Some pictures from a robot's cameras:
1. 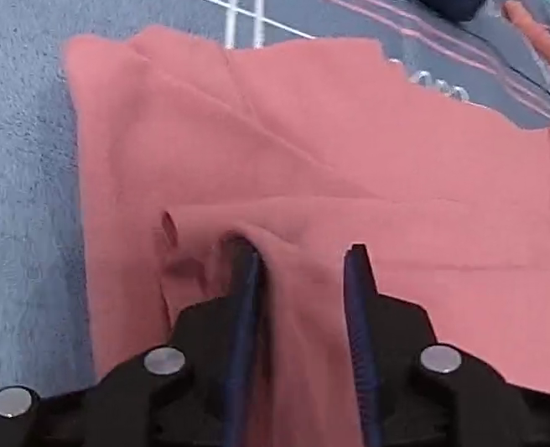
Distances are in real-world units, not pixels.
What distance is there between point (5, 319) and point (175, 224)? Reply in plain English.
As the crow flies, point (5, 319) to point (175, 224) is 5.2 cm.

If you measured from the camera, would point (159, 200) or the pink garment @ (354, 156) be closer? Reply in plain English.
Of point (159, 200) and the pink garment @ (354, 156), the shallower in depth is point (159, 200).

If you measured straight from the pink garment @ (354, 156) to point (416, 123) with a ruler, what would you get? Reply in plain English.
Between the pink garment @ (354, 156) and point (416, 123), the distance is 5.2 cm.

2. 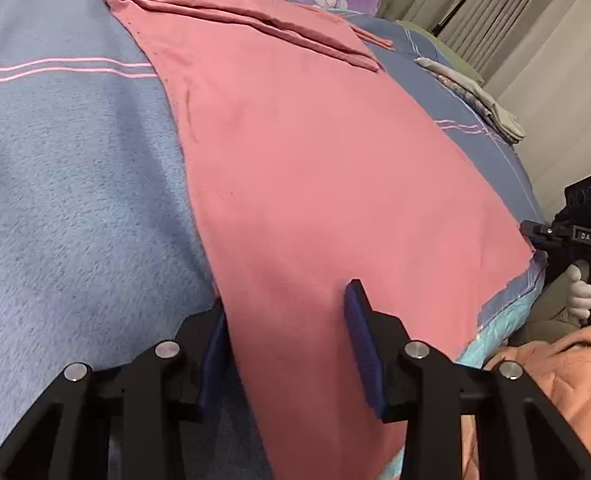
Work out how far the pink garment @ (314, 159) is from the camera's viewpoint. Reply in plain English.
From the look of it, the pink garment @ (314, 159) is 17.5 cm from the camera.

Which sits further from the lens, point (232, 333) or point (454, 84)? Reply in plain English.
Between point (454, 84) and point (232, 333), the greater distance from the camera belongs to point (454, 84).

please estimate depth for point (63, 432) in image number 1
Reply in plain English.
The distance from the camera to point (63, 432) in image number 1 is 7.0 cm.

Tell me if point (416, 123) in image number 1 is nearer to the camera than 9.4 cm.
Nope.

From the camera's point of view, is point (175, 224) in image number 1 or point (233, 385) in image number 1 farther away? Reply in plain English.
Comparing how far point (233, 385) in image number 1 and point (175, 224) in image number 1 are from the camera, the farther is point (175, 224) in image number 1.

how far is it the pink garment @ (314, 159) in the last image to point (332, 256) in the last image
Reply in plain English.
The estimated distance from point (332, 256) in the last image to the pink garment @ (314, 159) in the last image is 6.8 cm.

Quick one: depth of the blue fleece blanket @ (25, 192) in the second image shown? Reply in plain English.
Looking through the camera, the blue fleece blanket @ (25, 192) in the second image shown is about 8.8 cm away.

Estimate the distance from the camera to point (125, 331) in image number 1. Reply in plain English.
The range from the camera to point (125, 331) in image number 1 is 12.3 cm.

